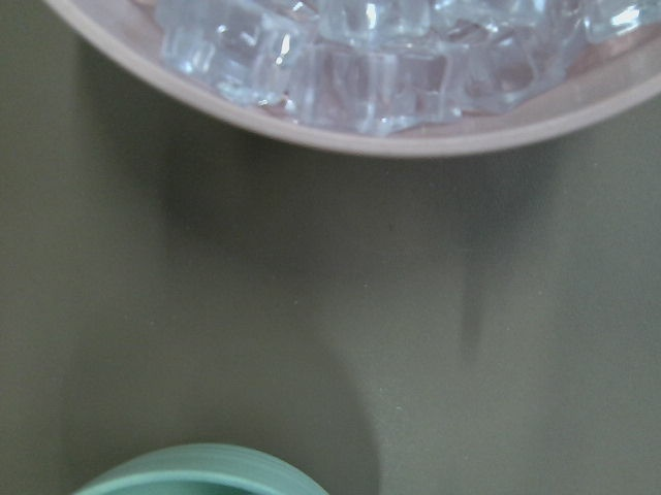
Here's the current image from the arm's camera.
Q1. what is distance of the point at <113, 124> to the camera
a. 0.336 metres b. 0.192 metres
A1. b

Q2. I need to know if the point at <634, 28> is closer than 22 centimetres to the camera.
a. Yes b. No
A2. a

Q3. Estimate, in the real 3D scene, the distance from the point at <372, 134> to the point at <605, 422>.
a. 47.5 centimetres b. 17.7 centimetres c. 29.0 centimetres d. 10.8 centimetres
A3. b

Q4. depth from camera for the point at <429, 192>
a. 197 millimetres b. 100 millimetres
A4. a

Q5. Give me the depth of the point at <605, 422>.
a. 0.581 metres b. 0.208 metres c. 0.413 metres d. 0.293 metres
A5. b

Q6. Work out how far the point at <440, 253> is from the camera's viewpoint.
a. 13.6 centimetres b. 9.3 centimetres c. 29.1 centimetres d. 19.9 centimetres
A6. d

